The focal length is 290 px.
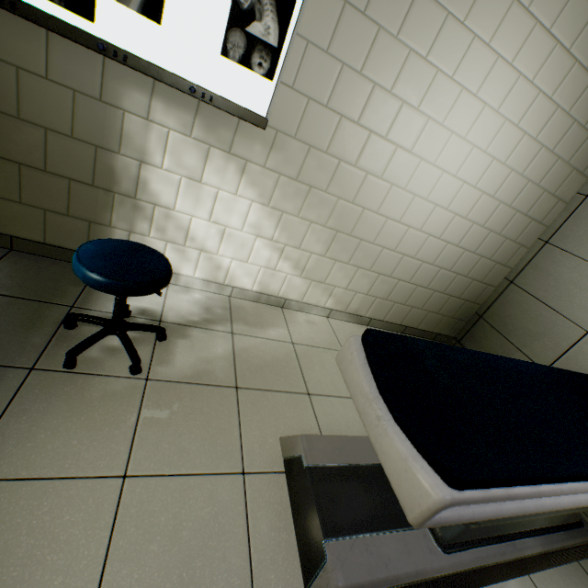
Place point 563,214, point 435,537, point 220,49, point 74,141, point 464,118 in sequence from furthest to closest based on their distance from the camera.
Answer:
1. point 563,214
2. point 464,118
3. point 74,141
4. point 220,49
5. point 435,537

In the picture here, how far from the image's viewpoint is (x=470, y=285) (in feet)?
10.5

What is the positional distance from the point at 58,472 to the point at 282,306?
1.91 m

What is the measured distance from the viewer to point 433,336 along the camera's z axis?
352 cm

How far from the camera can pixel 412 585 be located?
1.20 meters

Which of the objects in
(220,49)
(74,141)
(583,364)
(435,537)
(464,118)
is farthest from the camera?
(583,364)

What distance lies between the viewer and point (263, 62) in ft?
5.45

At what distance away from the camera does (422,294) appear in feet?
10.2

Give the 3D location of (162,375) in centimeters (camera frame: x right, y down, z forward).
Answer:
(-74, 46, 165)

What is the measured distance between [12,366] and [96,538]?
0.89 m

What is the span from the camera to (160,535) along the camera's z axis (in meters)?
1.09

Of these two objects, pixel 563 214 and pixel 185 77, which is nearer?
pixel 185 77

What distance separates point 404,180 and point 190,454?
236cm

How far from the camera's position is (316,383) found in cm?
210

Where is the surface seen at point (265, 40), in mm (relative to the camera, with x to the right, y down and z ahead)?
(-159, -1389, 1613)

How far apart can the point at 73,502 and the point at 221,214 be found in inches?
69.6

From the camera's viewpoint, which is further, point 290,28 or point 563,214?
point 563,214

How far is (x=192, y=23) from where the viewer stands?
1.51 metres

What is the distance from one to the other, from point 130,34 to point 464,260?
3109 mm

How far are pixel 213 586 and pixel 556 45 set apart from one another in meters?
3.61

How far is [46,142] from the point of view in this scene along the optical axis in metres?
1.73

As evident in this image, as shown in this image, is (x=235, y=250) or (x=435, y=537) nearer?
(x=435, y=537)

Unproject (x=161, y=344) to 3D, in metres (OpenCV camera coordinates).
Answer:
(-0.83, 0.31, 1.83)
